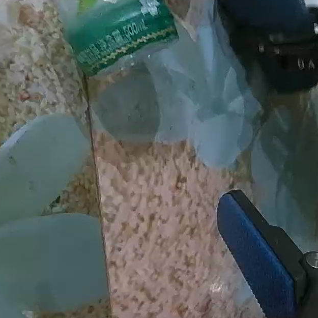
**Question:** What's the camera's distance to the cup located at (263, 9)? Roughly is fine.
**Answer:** ~0.24 m

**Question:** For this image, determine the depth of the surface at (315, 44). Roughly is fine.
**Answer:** ~0.22 m

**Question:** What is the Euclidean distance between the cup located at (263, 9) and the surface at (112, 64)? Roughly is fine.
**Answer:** ~0.16 m

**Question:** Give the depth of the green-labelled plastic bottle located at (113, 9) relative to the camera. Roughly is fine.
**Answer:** ~0.14 m

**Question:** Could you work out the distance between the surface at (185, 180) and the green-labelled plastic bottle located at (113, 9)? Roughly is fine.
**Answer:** ~0.14 m

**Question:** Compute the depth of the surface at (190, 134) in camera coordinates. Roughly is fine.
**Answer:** ~0.24 m

